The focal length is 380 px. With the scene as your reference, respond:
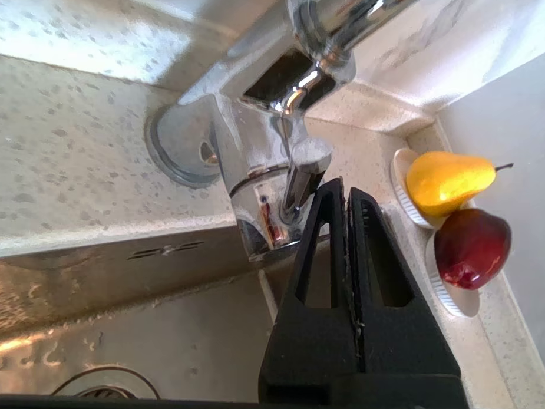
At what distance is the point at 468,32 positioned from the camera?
35.0 centimetres

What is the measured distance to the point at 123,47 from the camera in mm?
219

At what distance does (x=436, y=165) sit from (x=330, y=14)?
0.319 metres

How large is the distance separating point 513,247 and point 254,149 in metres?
0.422

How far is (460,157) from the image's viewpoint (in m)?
0.468

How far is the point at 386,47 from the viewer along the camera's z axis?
1.083ft

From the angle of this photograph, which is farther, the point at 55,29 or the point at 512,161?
the point at 512,161

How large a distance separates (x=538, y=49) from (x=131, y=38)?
45.9 cm

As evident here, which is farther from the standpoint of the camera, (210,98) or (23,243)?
(210,98)

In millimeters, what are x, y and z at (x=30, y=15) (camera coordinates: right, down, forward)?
(-109, -86, 184)

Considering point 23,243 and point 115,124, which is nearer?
point 23,243

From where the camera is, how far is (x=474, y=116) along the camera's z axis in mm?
506

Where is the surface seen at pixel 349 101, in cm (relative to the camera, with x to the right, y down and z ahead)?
(7.9, -10.5, 38.8)

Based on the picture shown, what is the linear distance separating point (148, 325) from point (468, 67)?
0.453 m

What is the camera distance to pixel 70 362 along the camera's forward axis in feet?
1.148

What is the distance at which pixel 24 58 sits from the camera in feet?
0.678

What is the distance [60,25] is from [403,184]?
0.392m

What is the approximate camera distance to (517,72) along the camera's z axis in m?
0.466

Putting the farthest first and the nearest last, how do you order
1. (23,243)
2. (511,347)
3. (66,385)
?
(511,347), (66,385), (23,243)

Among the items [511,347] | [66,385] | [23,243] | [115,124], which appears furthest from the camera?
[511,347]

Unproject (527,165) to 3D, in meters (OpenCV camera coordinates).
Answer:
(0.327, -0.051, 0.466)

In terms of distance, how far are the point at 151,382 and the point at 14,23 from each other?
330mm

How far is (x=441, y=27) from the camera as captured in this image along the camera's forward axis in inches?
12.96
